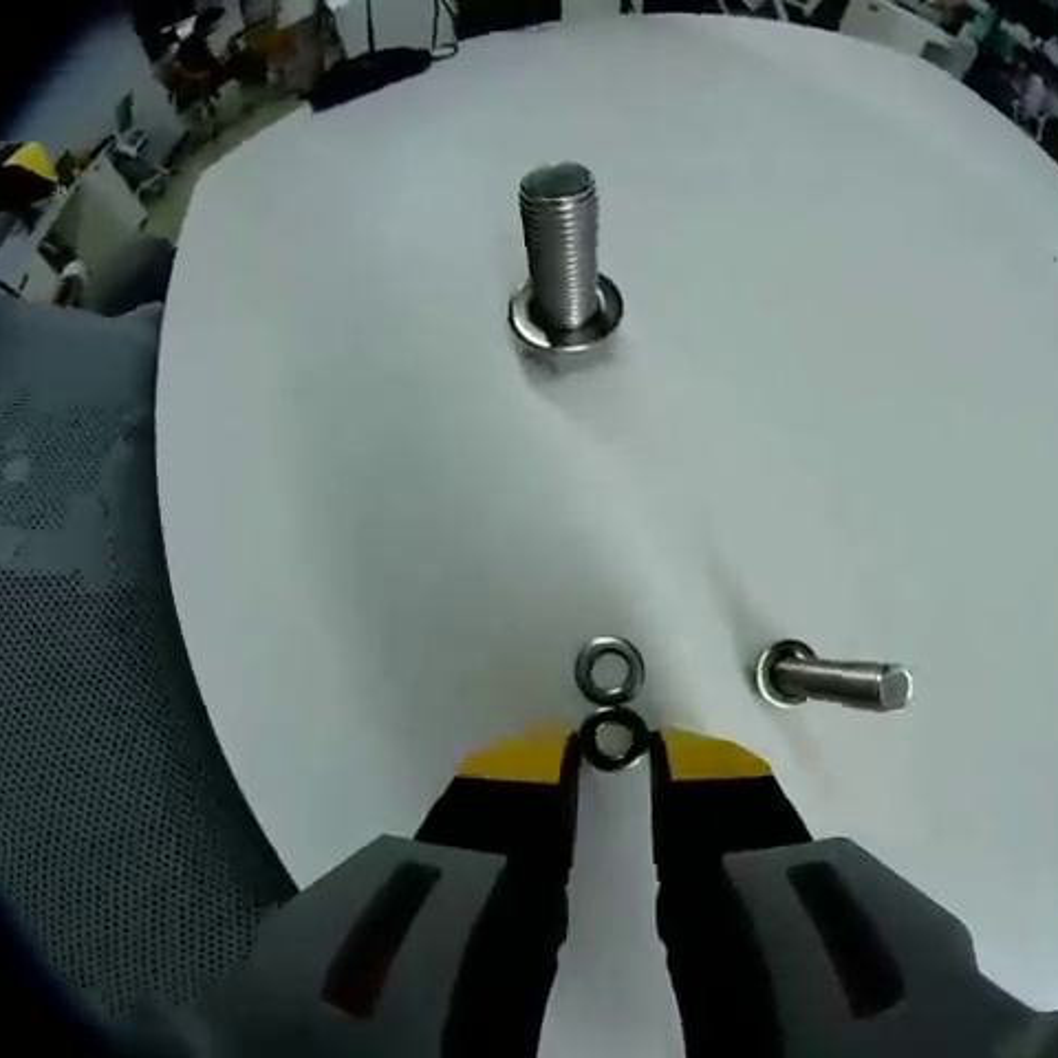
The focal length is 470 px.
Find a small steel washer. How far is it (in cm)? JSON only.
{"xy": [607, 644], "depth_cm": 12.7}
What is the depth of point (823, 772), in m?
0.12
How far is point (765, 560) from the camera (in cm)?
13.3
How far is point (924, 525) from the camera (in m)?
0.14
